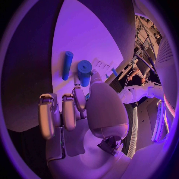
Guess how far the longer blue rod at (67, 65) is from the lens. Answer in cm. 7.9
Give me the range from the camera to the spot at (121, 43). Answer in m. 0.137
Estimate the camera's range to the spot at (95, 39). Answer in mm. 86
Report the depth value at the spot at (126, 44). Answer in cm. 15.9
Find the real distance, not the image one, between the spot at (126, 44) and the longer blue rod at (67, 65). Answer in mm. 268
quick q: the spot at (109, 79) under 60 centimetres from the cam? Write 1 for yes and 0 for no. 1
